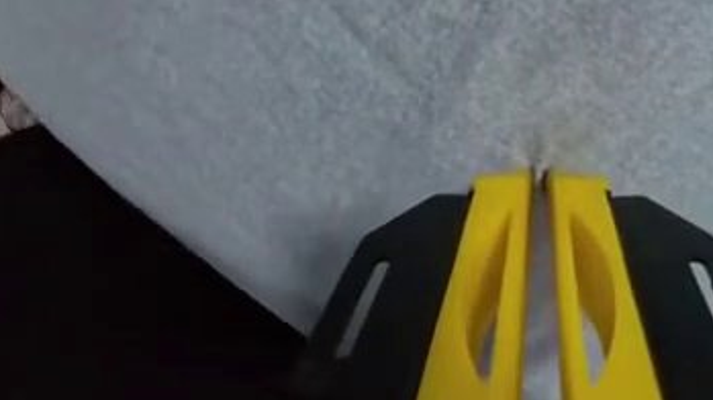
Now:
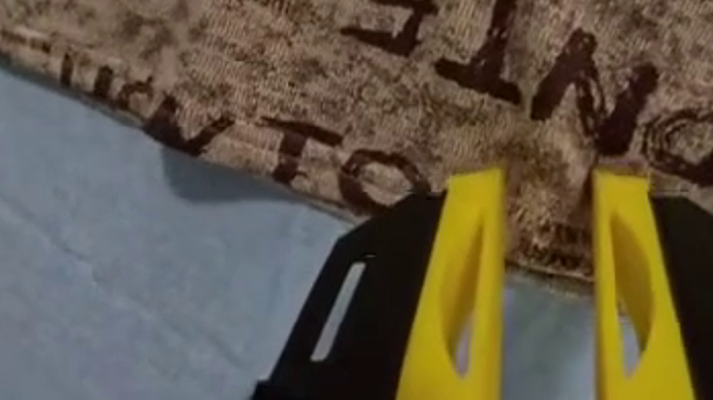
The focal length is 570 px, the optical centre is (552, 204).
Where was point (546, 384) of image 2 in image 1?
out of view
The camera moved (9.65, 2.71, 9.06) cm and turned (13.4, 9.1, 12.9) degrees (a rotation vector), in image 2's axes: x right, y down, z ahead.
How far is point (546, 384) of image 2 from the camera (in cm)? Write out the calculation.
In image 1: out of view, so can't triangulate
Depth ≈ 20.4 cm
